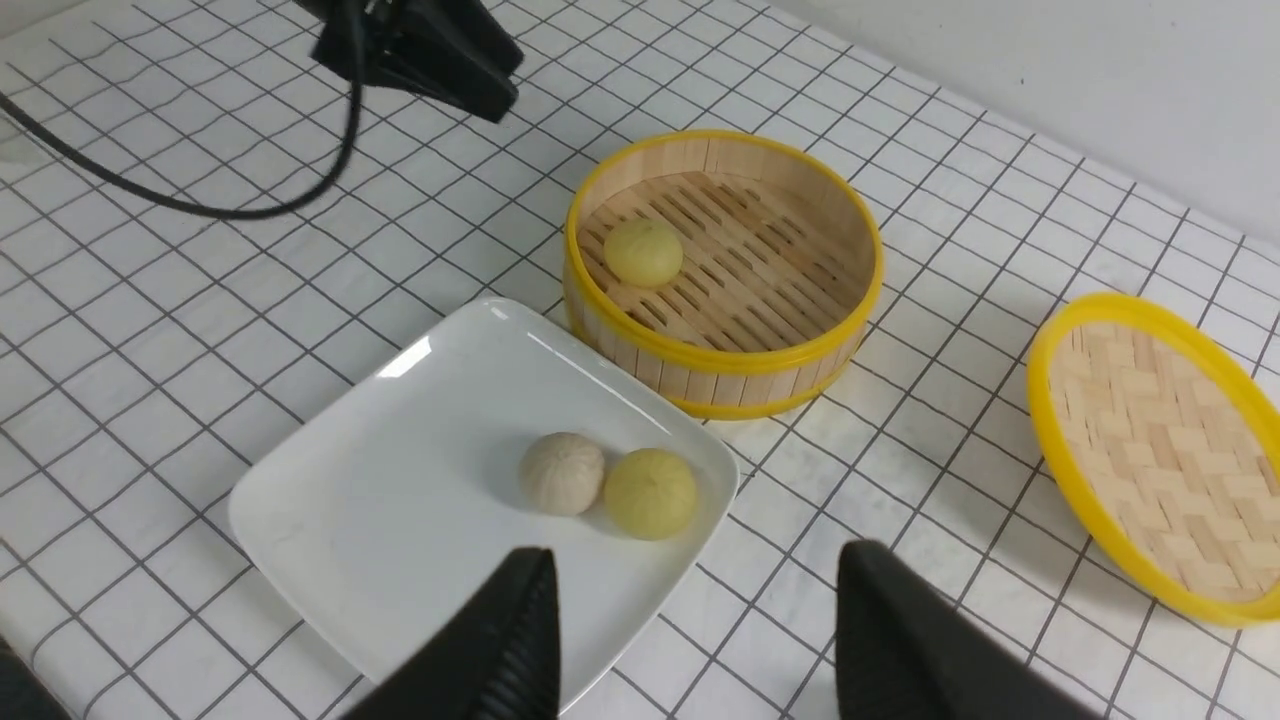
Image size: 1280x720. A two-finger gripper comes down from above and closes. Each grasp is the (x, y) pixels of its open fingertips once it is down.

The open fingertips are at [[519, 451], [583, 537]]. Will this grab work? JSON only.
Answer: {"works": true}

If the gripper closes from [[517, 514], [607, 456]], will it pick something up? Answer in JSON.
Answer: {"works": true}

